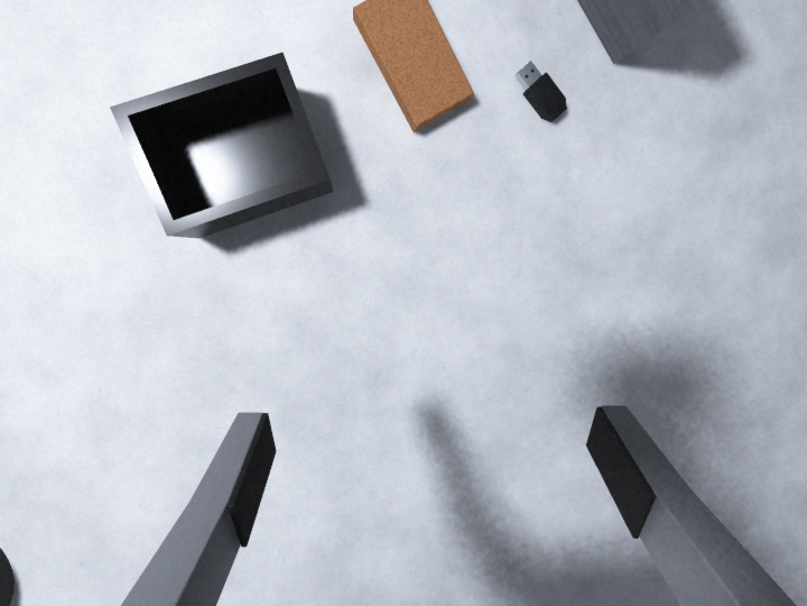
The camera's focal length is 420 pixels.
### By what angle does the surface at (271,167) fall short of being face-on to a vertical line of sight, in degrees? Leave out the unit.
0

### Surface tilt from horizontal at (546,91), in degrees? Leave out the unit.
0

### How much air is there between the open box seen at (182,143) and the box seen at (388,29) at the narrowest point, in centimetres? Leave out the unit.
5.2

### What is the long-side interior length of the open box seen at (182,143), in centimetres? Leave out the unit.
7.7

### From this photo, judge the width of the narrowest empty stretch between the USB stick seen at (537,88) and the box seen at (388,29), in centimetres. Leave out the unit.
3.4

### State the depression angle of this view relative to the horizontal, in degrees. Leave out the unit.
80

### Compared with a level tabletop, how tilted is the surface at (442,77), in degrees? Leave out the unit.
0

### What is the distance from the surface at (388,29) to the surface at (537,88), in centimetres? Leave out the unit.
10.0

